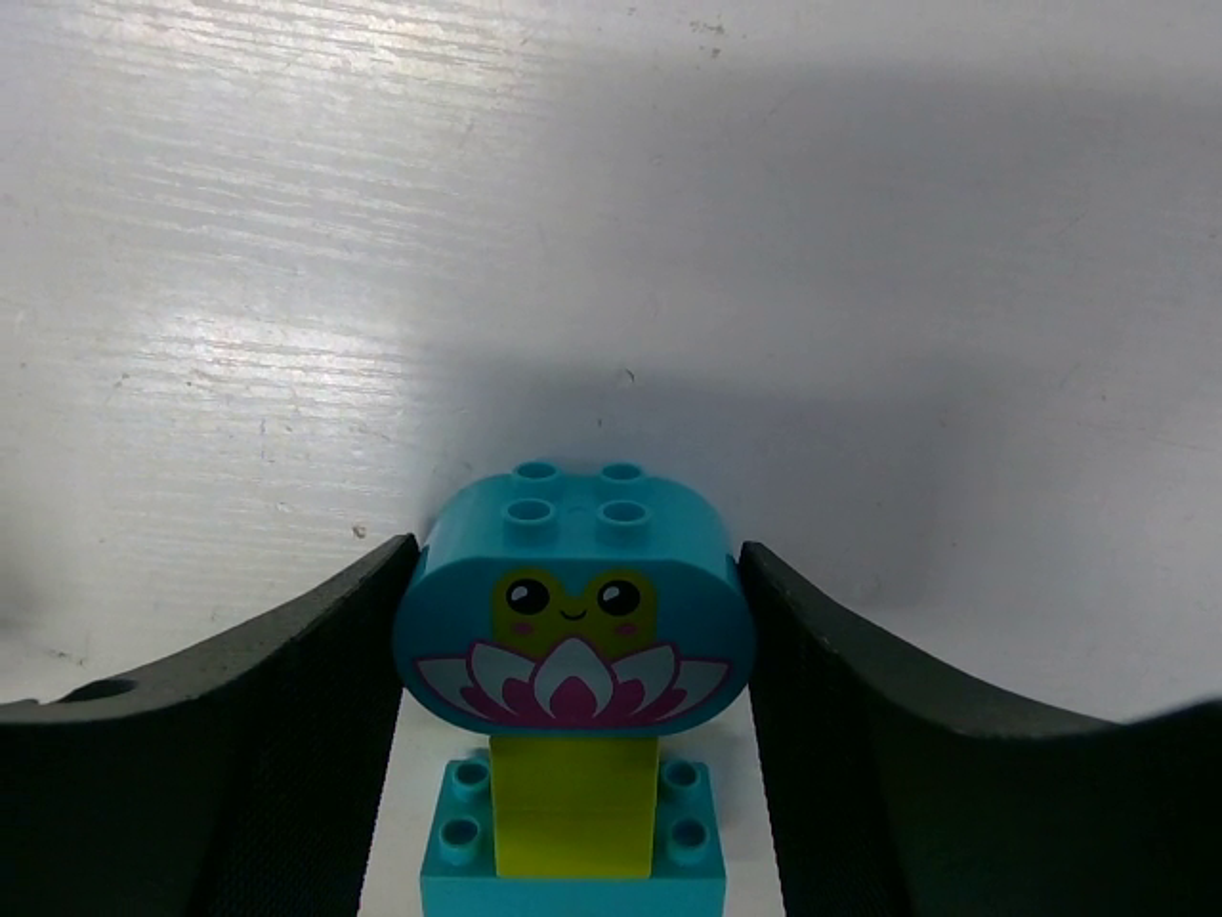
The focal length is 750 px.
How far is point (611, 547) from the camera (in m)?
0.122
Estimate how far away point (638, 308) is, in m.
0.135
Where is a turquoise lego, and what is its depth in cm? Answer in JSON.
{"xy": [575, 606], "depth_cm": 12.2}
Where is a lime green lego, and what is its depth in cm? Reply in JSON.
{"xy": [575, 801], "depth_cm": 14.3}
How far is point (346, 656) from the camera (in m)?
0.106
